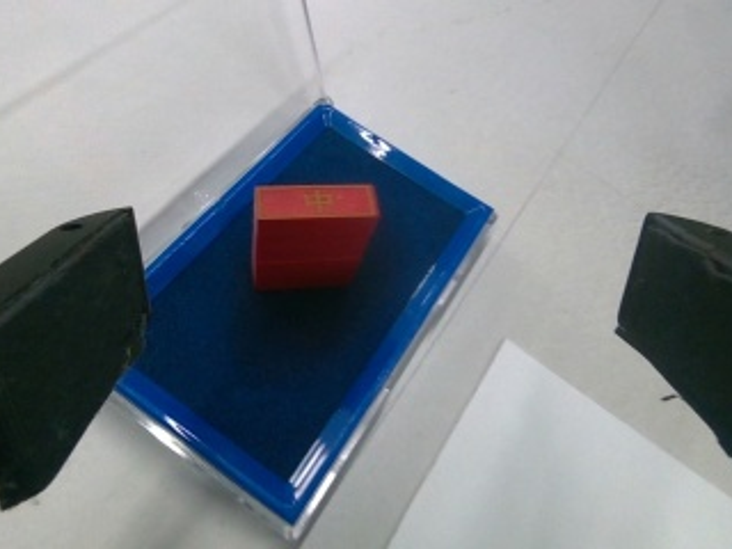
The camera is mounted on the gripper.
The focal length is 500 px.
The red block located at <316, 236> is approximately 1.3 inches in width.
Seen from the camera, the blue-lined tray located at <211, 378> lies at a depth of 5.8 inches.
